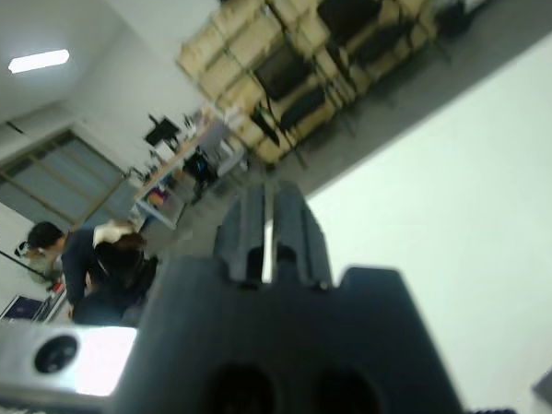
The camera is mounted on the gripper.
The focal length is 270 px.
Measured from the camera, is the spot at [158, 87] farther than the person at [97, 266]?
yes
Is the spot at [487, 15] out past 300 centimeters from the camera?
no
